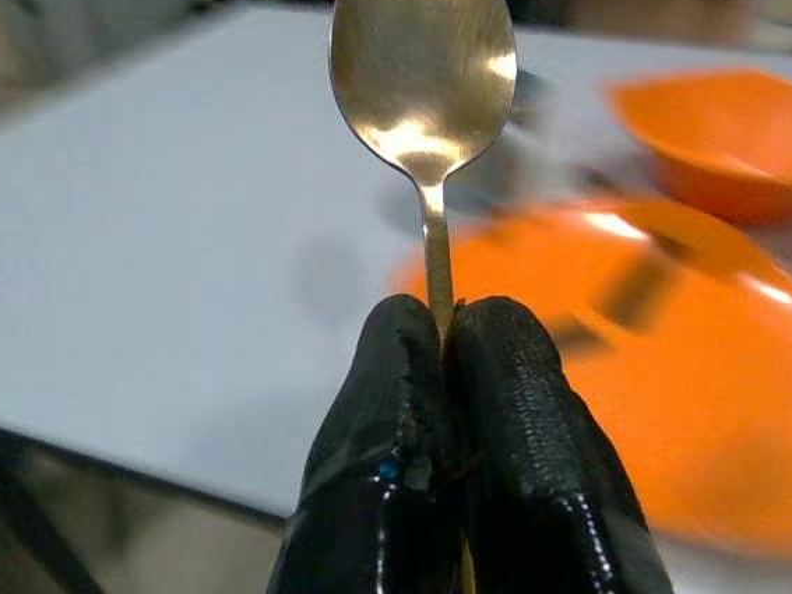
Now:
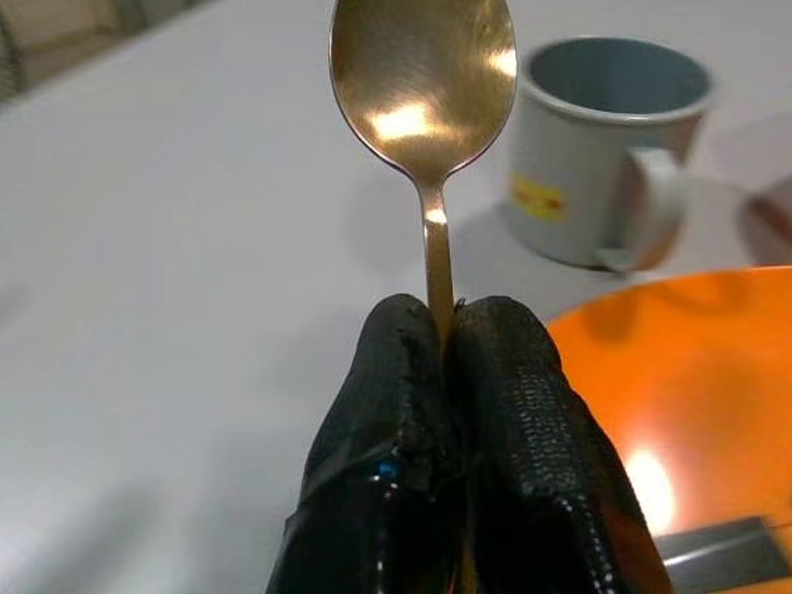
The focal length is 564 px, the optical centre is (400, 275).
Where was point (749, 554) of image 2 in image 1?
[576, 336]
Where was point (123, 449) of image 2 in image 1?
[176, 325]
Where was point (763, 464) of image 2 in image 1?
[587, 297]
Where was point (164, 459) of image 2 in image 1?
[207, 328]
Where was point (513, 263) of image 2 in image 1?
hidden
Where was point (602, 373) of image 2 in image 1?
[494, 258]
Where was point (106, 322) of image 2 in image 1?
[145, 257]
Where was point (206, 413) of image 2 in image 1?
[232, 302]
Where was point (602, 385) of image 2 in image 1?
[494, 264]
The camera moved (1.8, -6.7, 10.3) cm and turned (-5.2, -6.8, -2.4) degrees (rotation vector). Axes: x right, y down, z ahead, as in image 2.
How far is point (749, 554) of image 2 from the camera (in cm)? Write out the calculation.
In image 1: (576, 336)
Lens distortion: small
With the camera's turn undone = (576, 336) rotated by (5.2, 6.8, 2.4) degrees = (649, 295)
Disparity in y = 295 − 554 = -259 px
Pixels from centre = 295 − 275 = 20 px
Depth = (focal length × move down − pixels from centre × move ahead) / disparity = (564 × (-6.7) − 20 × 10.3) / (-259) = (-3778.8 − 206) / (-259) = -3984.8 / (-259) = 15.4 cm
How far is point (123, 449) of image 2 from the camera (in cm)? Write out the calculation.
In image 1: (176, 325)
Lens distortion: small
With the camera's turn undone = (176, 325) rotated by (5.2, 6.8, 2.4) degrees = (250, 265)
Disparity in y = 265 − 449 = -184 px
Pixels from centre = 265 − 275 = -10 px
Depth = (focal length × move down − pixels from centre × move ahead) / disparity = (564 × (-6.7) − (-10) × 10.3) / (-184) = (-3778.8 − (-103)) / (-184) = -3675.8 / (-184) = 20.0 cm
